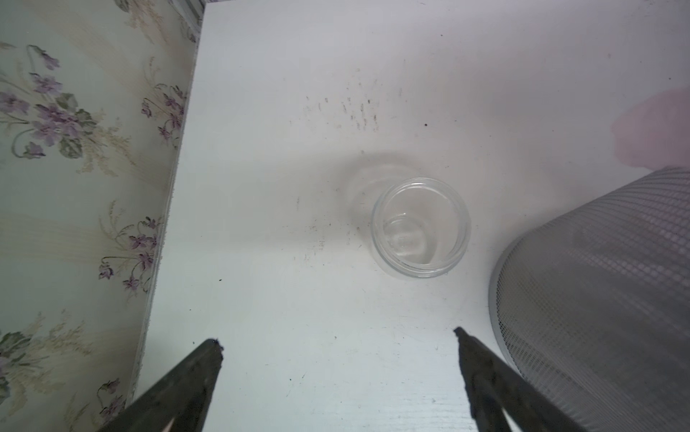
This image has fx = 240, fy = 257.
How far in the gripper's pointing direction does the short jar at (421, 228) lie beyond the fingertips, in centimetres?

19.7

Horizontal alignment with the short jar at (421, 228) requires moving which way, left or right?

right

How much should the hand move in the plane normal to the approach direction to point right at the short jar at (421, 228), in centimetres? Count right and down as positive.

[9.9, 6.3]

